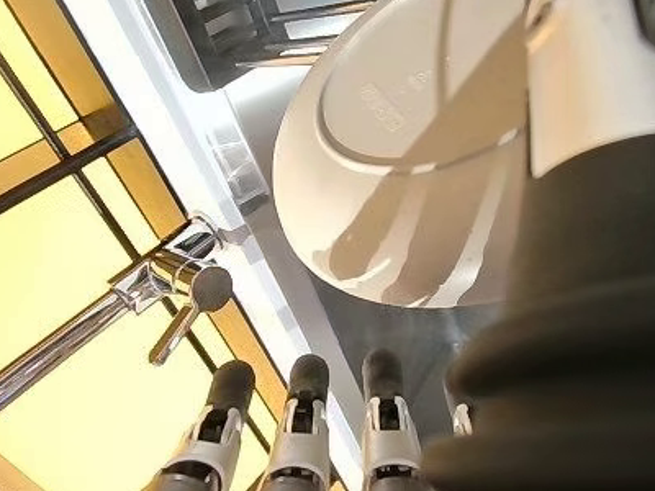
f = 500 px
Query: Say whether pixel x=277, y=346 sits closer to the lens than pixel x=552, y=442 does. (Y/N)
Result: N
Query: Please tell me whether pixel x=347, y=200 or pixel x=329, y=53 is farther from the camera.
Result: pixel x=329, y=53
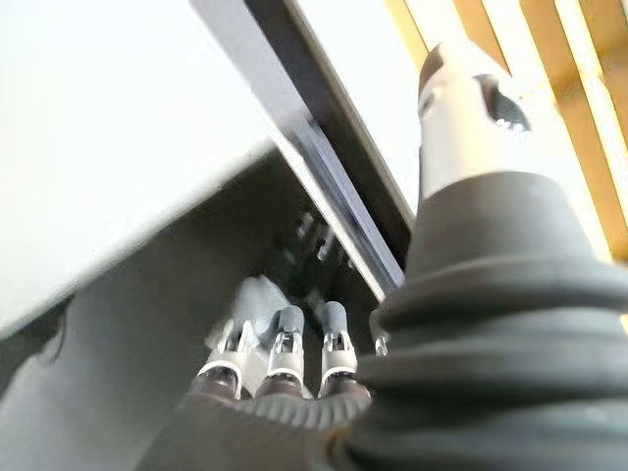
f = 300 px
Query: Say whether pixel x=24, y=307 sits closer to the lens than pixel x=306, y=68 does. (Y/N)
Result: N
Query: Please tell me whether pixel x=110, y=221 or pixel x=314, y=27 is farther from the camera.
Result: pixel x=110, y=221
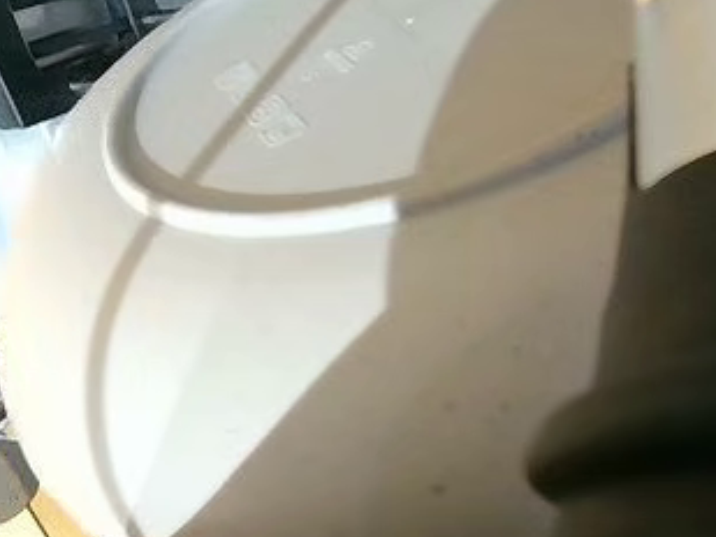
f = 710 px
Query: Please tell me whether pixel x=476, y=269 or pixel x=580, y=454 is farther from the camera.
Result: pixel x=476, y=269
